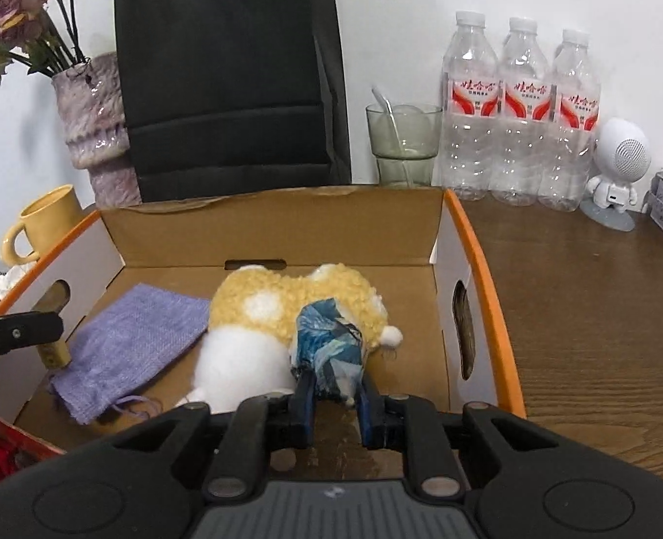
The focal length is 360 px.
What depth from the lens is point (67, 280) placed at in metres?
0.262

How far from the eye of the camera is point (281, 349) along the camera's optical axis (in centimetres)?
17.6

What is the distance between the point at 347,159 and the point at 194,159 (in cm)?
18.5

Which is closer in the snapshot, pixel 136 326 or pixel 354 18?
pixel 136 326

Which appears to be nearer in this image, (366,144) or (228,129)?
(228,129)

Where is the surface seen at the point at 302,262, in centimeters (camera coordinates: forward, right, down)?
(31.3, -2.5, -0.6)

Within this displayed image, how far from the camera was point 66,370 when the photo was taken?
0.193 m

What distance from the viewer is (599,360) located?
0.651 ft

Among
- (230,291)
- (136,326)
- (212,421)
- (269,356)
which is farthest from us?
(136,326)

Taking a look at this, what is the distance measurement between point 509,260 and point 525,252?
0.087 ft

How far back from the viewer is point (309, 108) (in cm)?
32.1

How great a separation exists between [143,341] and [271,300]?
0.110m

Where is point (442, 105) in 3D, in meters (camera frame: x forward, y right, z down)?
(0.369, 0.125, -0.187)

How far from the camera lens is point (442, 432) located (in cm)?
7.4

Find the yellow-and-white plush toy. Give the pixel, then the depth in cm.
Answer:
(281, 304), 19.0 cm

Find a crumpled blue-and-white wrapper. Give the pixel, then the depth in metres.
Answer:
(330, 348), 0.132 metres

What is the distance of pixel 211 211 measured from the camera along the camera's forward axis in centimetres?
29.4

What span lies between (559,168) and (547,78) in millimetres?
112

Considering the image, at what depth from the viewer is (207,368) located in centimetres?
16.4
